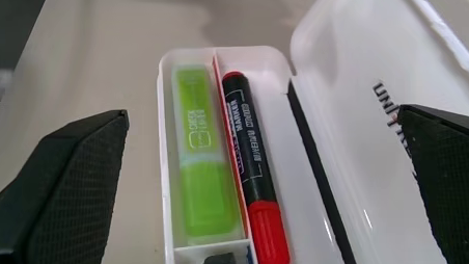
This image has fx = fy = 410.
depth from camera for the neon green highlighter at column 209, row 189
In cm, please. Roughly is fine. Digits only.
21
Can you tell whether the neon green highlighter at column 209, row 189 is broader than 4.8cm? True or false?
false
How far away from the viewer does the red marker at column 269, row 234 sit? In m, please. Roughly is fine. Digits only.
0.20
